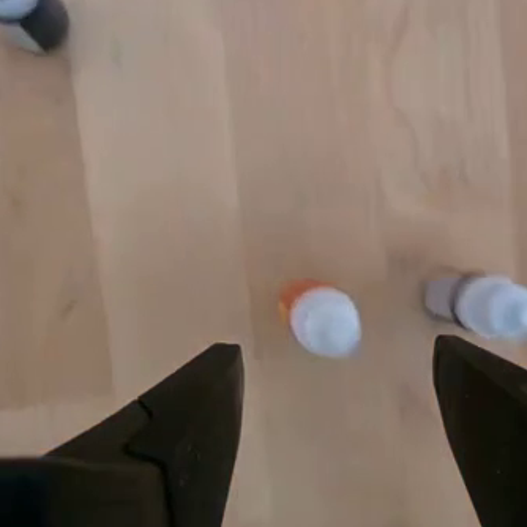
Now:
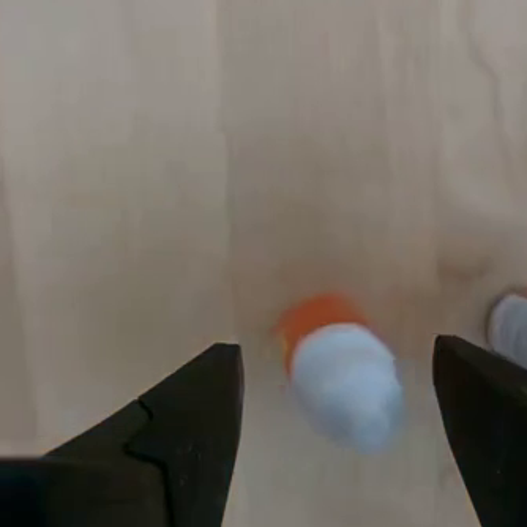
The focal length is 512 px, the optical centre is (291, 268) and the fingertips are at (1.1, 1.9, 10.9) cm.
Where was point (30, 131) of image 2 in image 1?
[108, 182]
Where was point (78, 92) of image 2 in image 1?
[139, 155]
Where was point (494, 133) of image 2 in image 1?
[416, 168]
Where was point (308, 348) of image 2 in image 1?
[299, 304]
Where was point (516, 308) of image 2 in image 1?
[440, 279]
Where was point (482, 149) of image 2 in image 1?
[408, 178]
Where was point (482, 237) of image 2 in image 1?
[413, 234]
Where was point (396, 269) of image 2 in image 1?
[357, 258]
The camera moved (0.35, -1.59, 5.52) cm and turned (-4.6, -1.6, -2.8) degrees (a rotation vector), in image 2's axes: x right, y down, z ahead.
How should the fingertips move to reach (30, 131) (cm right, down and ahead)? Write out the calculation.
Same point in image 1: (108, 182)
Lens distortion: small
Corrected for the turn = (108, 182) rotated by (4.6, 1.6, 2.8) degrees = (126, 131)
Parallax in x = 126 - 30 = 96 px
Pixels from centre = 126 - 291 = -165 px
Depth = (focal length * move right - pixels from centre * move ahead) / parallax = (512 * 0.35 - (-165) * 5.52) / 96 = (179.2 - (-910.8)) / 96 = 1090 / 96 = 11.4 cm
Right of the camera = (x - centre x) * depth / focal length = (30 - 291) * 11.4 / 512 = -5.8 cm
Down from the camera = (y - centre y) * depth / focal length = (131 - 268) * 11.4 / 512 = -3.1 cm
Offset = (right, down, depth) - fingertips = (-5.8, -3.1, 11.4) - (1.1, 1.9, 10.9) = (-6.9, -5.0, 0.5) cm
If I closed now, would that point be between the fingertips? no
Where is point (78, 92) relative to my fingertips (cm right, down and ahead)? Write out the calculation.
Same point in image 1: (139, 155)
Lens distortion: small
Corrected for the turn = (139, 155) rotated by (4.6, 1.6, 2.8) degrees = (158, 105)
Parallax in x = 158 - 78 = 80 px
Pixels from centre = 158 - 291 = -133 px
Depth = (focal length * move right - pixels from centre * move ahead) / parallax = (512 * 0.35 - (-133) * 5.52) / 80 = (179.2 - (-734.16)) / 80 = 913.36 / 80 = 11.4 cm
Right of the camera = (x - centre x) * depth / focal length = (78 - 291) * 11.4 / 512 = -4.7 cm
Down from the camera = (y - centre y) * depth / focal length = (92 - 268) * 11.4 / 512 = -3.9 cm
Offset = (right, down, depth) - fingertips = (-4.7, -3.9, 11.4) - (1.1, 1.9, 10.9) = (-5.8, -5.8, 0.5) cm
If I closed now, would that point be between the fingertips? no
